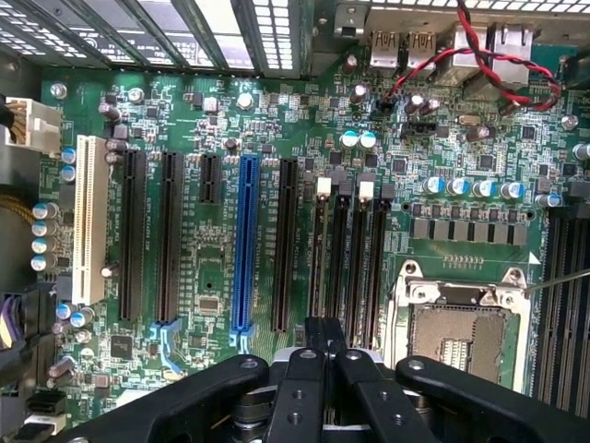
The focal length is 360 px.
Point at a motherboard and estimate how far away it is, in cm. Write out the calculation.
Position in the image: (253, 205)
Opposite edges: (53, 247), (545, 214)
Apparent size = sqrt((545 - 53)**2 + (247 - 214)**2) = 493 px
Physical size ~ 26.6 cm
Distance from the camera = focal length * physical size / apparent size = 360 * 26.6 / 493 = 19.4 cm
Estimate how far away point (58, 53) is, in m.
0.178
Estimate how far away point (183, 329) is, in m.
0.200
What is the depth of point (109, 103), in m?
0.193
